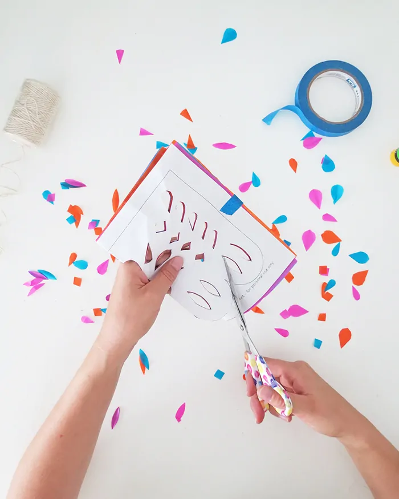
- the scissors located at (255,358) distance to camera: 738 mm
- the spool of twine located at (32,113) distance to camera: 821 mm
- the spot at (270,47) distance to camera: 871 mm
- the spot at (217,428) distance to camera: 808 mm
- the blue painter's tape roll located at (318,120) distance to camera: 843 mm
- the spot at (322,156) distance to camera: 859 mm
